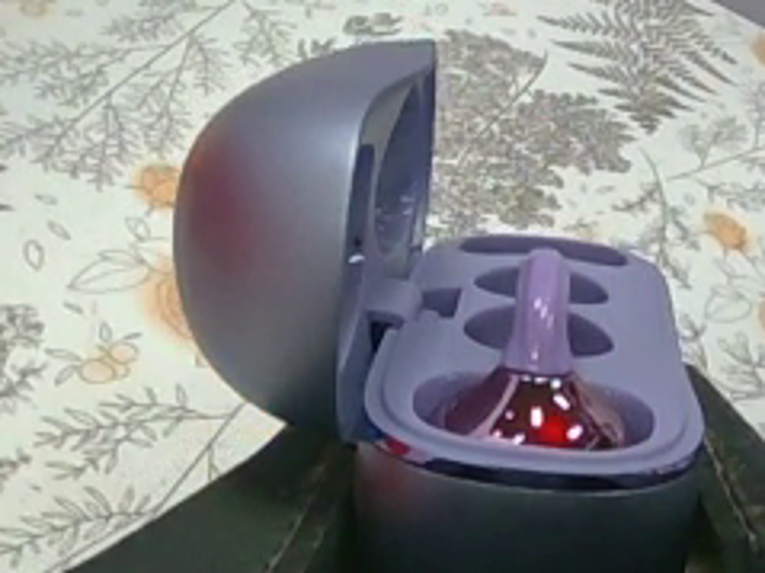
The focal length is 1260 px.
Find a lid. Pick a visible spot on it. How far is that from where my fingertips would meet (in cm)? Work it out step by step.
Where the fingertips would meet: at (529, 387), depth ~ 14.9 cm
Lid: at (305, 177), depth ~ 8.8 cm
Forward = object depth - fingertip depth = 8.8 - 14.9 = -6.1 cm
Right of the fingertips ~ -1.5 cm
Down from the fingertips ~ -2.2 cm
Distance = sqrt(forward**2 + right**2 + down**2) = sqrt((-6.1)**2 + (-1.5)**2 + (-2.2)**2) = 6.7 cm
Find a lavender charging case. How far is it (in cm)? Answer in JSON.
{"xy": [520, 568], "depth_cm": 8.9}
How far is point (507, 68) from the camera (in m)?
0.552
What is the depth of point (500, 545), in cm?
8.8
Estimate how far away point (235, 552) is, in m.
0.088
